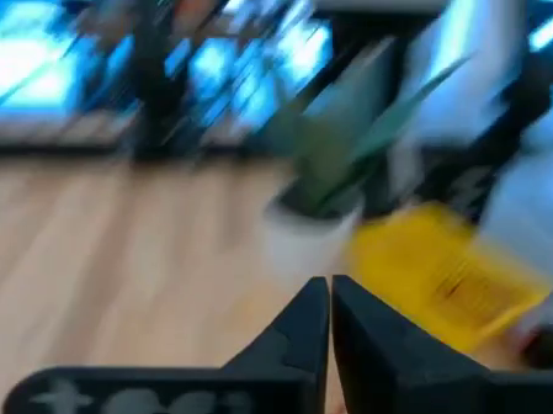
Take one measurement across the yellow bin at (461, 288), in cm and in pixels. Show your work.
Actual size ≈ 16.1 cm
Edge pixels: (371, 224), (512, 323)
Size in pixels = sqrt((512 - 371)^2 + (323 - 224)^2) = 172 px
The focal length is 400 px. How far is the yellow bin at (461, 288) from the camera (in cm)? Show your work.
Depth = focal length * actual size / size in pixels = 400 * 16.1 / 172 = 37.4 cm
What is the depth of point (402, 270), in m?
0.436
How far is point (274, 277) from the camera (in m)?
0.439
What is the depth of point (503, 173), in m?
0.714
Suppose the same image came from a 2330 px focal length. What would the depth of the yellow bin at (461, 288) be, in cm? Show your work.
Depth = focal length * actual size / size in pixels = 2330 * 16.1 / 172 = 218.1 cm
